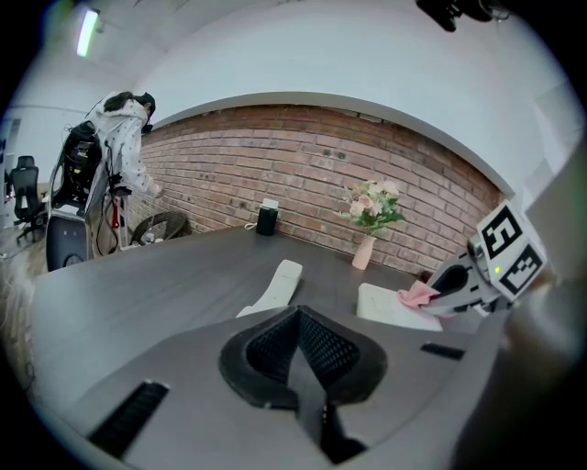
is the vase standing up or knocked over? standing upright
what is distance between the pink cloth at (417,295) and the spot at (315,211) 53.7 centimeters
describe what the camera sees Fisheye wrist view over a dark grey table with a gripper in front, a second gripper with black-and-white markers holding a pink cloth at right, a vase of flowers by a brick wall, and a person in a headset at left.
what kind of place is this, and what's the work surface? It's an indoor room with a brick wall, and the work surface is a large dark grey table.
